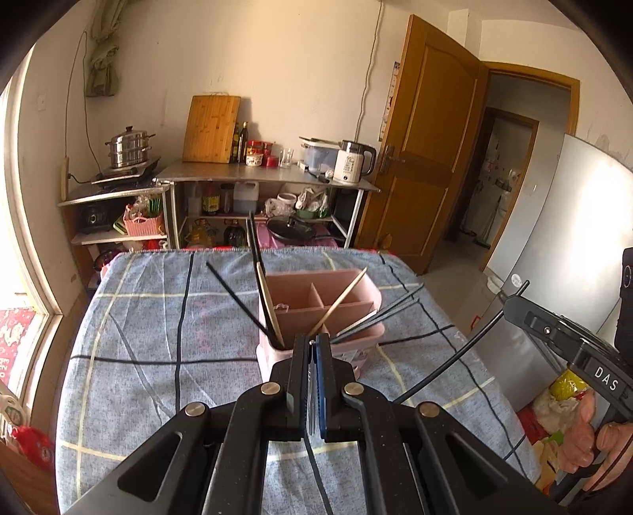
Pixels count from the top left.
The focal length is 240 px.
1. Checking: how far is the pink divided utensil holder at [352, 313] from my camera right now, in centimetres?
31.5 cm
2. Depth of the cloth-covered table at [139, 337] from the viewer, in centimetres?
31.7 cm
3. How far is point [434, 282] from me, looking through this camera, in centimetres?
202.3 cm
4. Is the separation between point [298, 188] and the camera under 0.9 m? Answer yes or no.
No
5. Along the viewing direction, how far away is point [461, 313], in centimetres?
174.8 cm
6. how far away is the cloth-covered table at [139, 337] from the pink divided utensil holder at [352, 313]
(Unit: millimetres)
343 mm
